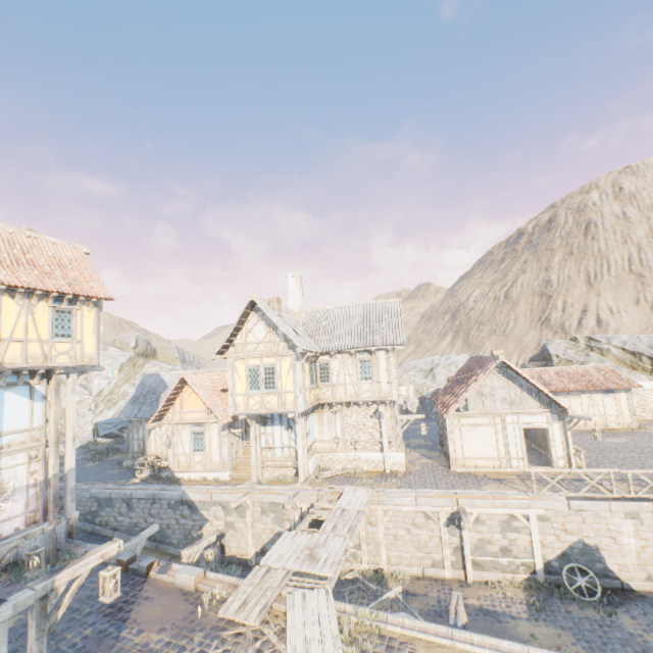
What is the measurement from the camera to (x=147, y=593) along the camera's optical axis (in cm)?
961

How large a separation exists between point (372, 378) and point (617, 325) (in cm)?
4983

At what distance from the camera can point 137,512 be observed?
59.2 feet

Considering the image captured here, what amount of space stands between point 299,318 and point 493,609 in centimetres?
1639

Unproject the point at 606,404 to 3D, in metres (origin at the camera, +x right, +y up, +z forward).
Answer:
(20.76, -5.79, 24.20)

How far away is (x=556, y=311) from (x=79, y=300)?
6675cm

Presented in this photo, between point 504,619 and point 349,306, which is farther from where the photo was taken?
point 349,306

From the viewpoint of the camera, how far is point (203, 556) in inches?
614

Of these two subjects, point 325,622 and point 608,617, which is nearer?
point 325,622

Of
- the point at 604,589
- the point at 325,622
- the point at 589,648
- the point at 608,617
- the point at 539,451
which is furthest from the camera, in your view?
the point at 539,451

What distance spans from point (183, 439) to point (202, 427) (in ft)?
5.00

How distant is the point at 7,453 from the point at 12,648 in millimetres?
6394

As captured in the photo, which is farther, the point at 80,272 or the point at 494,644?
the point at 80,272

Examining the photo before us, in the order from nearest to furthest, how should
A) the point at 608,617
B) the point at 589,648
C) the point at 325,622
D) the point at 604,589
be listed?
the point at 325,622, the point at 589,648, the point at 608,617, the point at 604,589

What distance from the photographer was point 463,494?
14438 mm

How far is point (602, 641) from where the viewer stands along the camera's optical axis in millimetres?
10633

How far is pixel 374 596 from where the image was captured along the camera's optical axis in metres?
13.4

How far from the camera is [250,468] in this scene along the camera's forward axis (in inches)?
771

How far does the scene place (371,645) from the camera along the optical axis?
7250 millimetres

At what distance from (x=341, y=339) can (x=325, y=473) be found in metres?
7.70

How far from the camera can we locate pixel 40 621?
17.9ft

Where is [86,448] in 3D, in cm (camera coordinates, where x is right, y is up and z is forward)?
(-2212, -1123, 3006)

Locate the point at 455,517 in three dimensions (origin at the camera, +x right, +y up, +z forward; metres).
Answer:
(5.69, -8.44, 14.40)
